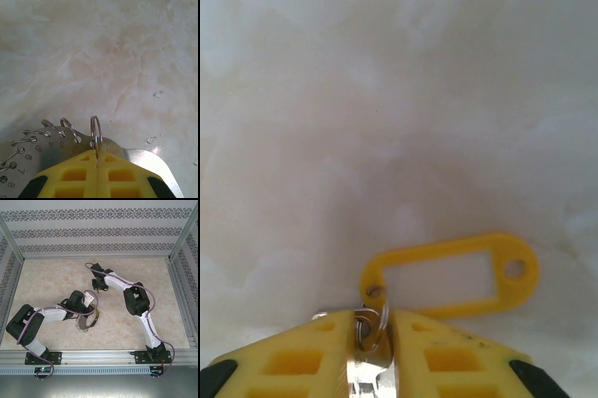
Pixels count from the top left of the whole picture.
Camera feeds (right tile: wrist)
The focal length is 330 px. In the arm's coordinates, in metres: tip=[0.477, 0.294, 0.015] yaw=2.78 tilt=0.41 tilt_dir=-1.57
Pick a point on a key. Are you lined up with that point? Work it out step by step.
Key: pixel (371, 378)
Spot straight below the gripper: (375, 325)
Offset right in the image ≈ -0.002 m
Offset up in the image ≈ -0.018 m
Image right, in the arm's axes = (cos(yaw), sin(yaw)) = (cos(2.78), sin(2.78)) = (-0.935, 0.354)
Image up, in the arm's axes = (-sin(yaw), cos(yaw)) = (-0.354, -0.935)
Move = offset right × image right + offset up × image up = -0.002 × (-0.935, 0.354) + (-0.018) × (-0.354, -0.935) = (0.008, 0.016) m
New position = tip + move = (0.477, 0.294) + (0.008, 0.016) = (0.485, 0.310) m
Distance to move = √(0.008² + 0.016²) = 0.018 m
Lined up (within 0.02 m)? 0.018 < 0.02, so yes
